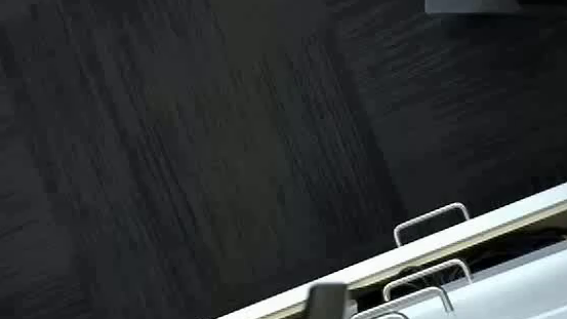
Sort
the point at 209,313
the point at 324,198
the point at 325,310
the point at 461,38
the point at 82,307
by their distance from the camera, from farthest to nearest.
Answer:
the point at 82,307
the point at 209,313
the point at 324,198
the point at 461,38
the point at 325,310

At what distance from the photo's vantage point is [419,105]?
4.019 feet

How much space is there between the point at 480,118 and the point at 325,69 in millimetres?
278

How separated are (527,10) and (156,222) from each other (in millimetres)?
750

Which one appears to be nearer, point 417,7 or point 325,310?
point 325,310

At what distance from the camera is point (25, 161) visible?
60.54 inches

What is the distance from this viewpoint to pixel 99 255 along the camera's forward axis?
1470mm

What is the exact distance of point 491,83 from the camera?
3.861ft

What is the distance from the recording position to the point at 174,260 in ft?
4.62

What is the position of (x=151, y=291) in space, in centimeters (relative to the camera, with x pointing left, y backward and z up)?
(23.8, -142.6, -24.5)

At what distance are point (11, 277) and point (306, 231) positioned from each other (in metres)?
0.62

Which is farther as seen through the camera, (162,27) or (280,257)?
(162,27)

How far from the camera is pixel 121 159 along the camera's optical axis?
1.45 metres

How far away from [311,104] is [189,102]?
232mm

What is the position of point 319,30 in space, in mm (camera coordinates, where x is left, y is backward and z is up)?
(-64, -1300, 216)

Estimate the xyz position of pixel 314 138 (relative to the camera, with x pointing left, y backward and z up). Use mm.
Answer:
(-55, -1301, 34)

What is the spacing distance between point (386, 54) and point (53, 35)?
64.2 centimetres

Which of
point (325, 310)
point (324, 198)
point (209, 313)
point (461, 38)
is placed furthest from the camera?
point (209, 313)

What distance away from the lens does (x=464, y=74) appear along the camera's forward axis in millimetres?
1195

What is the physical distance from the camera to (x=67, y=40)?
1.50 meters

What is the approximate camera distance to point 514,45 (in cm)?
116.4

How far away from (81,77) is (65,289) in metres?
0.40

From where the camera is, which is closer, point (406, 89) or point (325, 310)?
point (325, 310)
